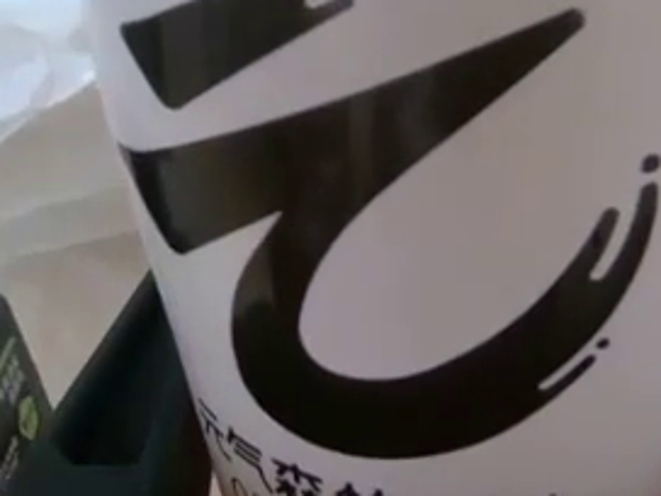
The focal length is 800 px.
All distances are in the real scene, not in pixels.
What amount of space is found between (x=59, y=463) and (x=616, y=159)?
6.2 cm

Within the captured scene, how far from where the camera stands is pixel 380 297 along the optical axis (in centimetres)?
6.4

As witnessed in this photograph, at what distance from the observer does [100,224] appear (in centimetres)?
26.1

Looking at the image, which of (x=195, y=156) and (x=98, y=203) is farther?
(x=98, y=203)

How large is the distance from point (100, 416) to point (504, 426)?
0.047 meters

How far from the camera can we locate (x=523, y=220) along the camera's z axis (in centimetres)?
6.0

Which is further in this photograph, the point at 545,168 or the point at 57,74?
the point at 57,74

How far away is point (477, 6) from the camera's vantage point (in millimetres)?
52

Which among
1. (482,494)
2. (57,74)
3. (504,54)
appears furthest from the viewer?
(57,74)

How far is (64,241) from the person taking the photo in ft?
0.844

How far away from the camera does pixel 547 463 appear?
0.238ft

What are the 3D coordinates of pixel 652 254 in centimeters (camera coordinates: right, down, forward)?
(2.6, 0.1, 6.2)

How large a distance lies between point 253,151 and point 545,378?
31 mm

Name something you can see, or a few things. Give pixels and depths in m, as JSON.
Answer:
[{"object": "white bottle", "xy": [479, 181], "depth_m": 0.058}]

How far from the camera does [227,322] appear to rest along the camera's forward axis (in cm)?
7.2

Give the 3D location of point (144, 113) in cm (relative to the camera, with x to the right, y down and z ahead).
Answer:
(-1.5, -1.1, 6.5)

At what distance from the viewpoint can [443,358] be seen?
0.218 feet
